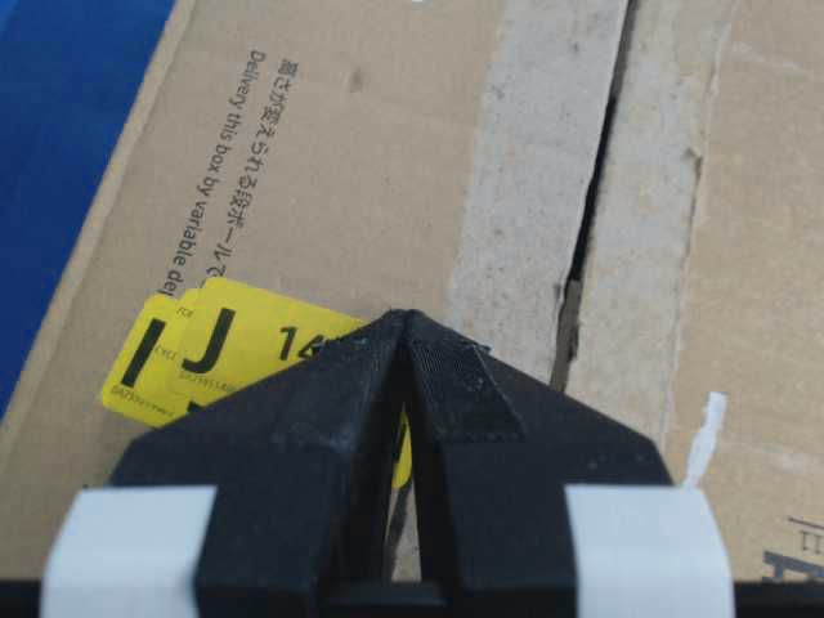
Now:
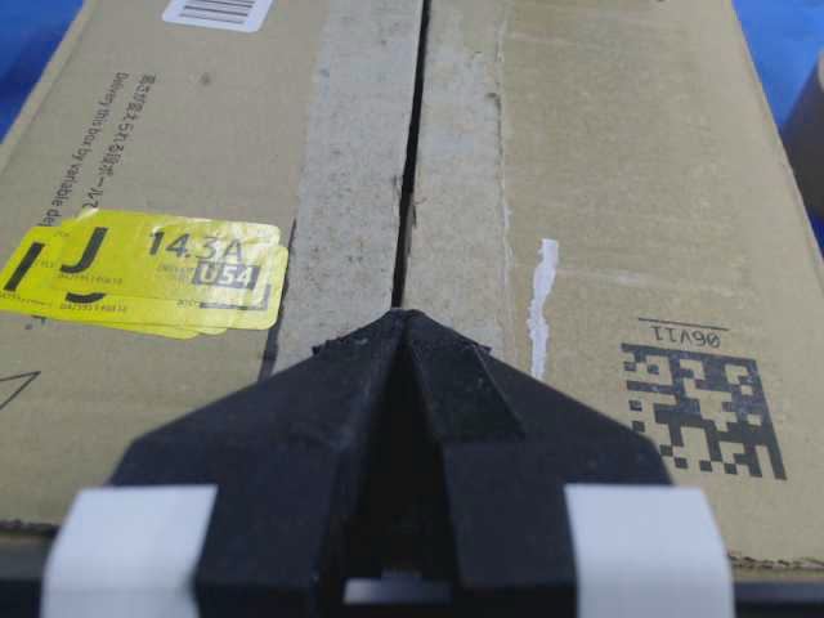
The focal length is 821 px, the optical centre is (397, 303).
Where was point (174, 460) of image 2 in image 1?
on the gripper
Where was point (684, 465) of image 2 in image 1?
out of view
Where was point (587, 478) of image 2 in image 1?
on the gripper
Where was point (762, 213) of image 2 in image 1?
out of view
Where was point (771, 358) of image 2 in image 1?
out of view
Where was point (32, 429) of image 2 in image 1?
out of view
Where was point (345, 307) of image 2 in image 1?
hidden
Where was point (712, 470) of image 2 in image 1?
out of view
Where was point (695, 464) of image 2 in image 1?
out of view
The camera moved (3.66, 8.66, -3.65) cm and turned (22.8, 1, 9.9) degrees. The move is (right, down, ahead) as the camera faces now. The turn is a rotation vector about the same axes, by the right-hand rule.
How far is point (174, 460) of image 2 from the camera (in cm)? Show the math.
In image 1: it moves with the camera, so can't triangulate
Depth by eye ≈ 7.2 cm
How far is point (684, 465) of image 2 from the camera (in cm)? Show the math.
In image 1: out of view, so can't triangulate
Depth by eye ≈ 15.8 cm
